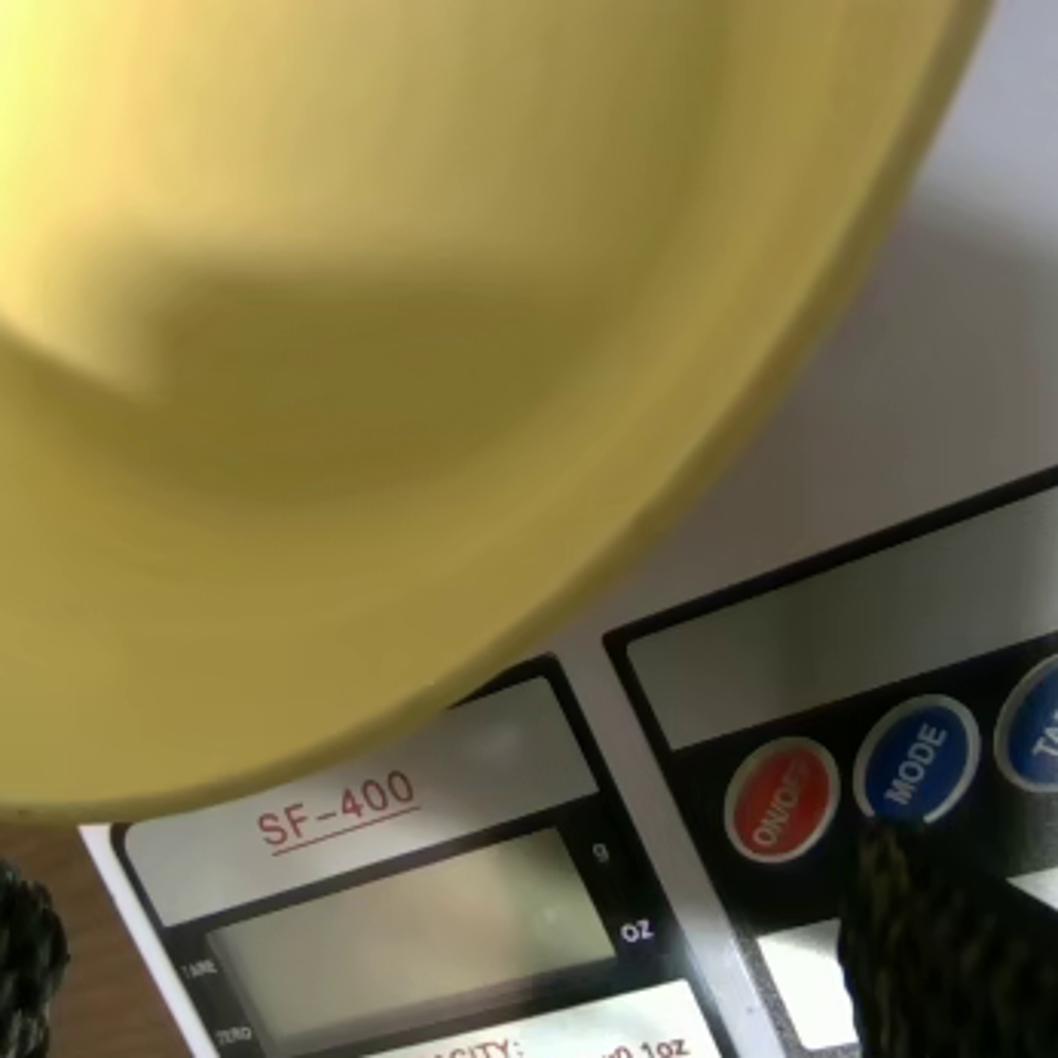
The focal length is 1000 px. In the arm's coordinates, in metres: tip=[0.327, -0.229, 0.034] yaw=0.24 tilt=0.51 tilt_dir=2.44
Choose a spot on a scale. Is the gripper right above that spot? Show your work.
Scale: pixel (1007, 622)
Where the gripper would land: (496, 831)
Gap right in the image ~ 0.052 m
Gap up in the image ~ 0.028 m
Image right, in the arm's axes = (cos(yaw), sin(yaw)) = (cos(0.24), sin(0.24)) = (0.971, 0.238)
Image up, in the arm's axes = (-sin(yaw), cos(yaw)) = (-0.238, 0.971)
Move = gap right * image right + gap up * image up = 0.052 * (0.971, 0.238) + 0.028 * (-0.238, 0.971) = (0.044, 0.040) m
New position = tip + move = (0.327, -0.229) + (0.044, 0.040) = (0.371, -0.189) m
Length of the move = sqrt(0.044**2 + 0.040**2) = 0.059 m
Lined up (within 0.02 m)? 0.059 >= 0.02, so no
